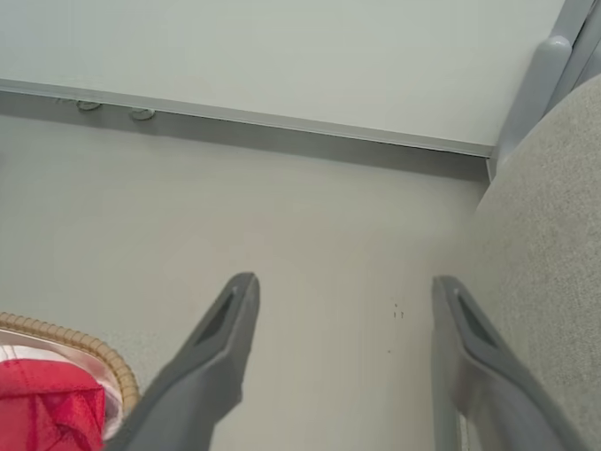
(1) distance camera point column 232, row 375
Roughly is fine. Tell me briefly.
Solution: Close to 86 millimetres.
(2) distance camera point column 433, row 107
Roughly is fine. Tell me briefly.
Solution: Close to 581 millimetres.
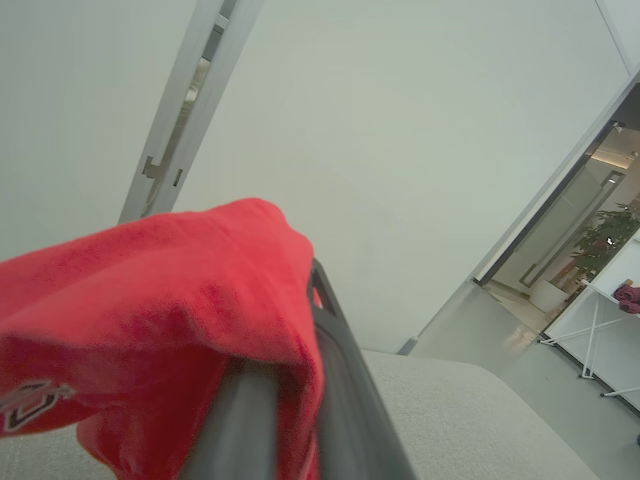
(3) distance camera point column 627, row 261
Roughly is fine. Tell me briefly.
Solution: Close to 3058 millimetres.
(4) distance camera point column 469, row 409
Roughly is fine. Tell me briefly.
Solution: Close to 659 millimetres.
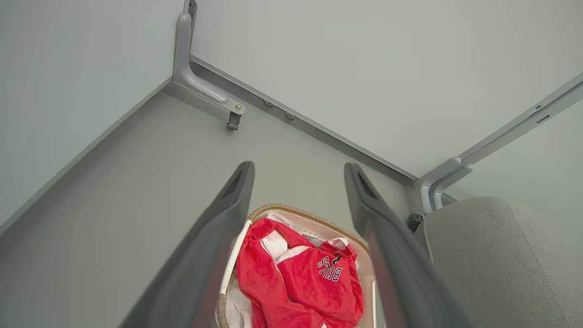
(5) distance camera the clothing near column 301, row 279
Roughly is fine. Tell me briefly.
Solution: Close to 418 millimetres.
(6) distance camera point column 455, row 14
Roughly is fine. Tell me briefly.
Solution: Close to 482 millimetres.
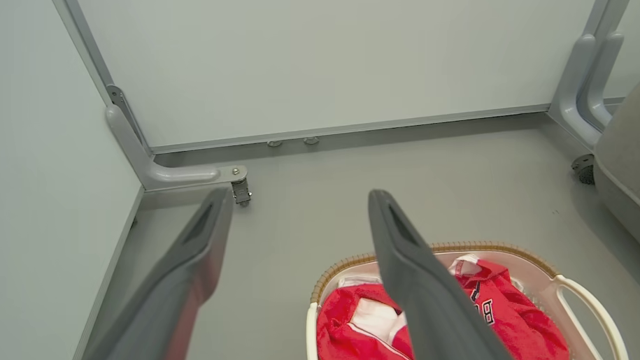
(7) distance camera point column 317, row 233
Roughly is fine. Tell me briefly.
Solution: Close to 660 millimetres.
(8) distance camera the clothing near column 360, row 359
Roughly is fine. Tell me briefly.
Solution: Close to 379 millimetres.
